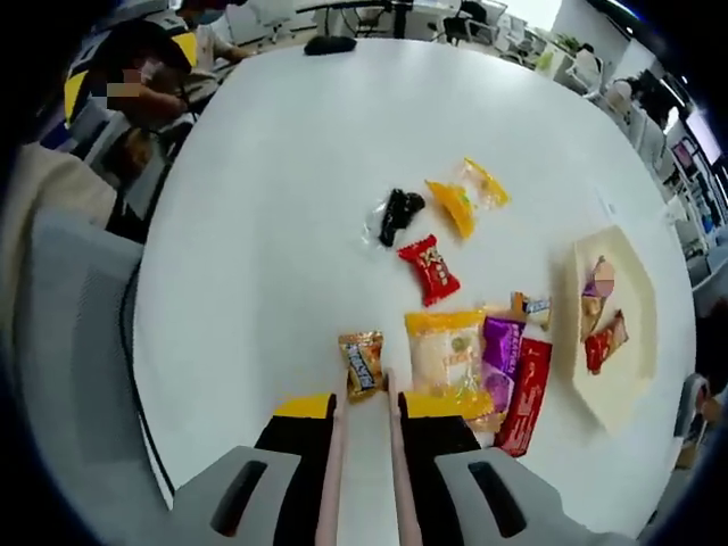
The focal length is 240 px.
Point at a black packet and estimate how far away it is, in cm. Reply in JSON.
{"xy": [396, 214], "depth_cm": 17.1}
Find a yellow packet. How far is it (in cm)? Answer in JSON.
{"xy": [447, 347], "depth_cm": 13.5}
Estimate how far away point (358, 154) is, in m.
0.20
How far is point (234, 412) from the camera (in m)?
0.14
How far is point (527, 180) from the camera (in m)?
0.20
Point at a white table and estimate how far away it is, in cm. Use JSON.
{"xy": [262, 205], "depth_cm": 18.2}
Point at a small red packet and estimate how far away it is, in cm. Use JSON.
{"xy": [430, 267], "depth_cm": 15.4}
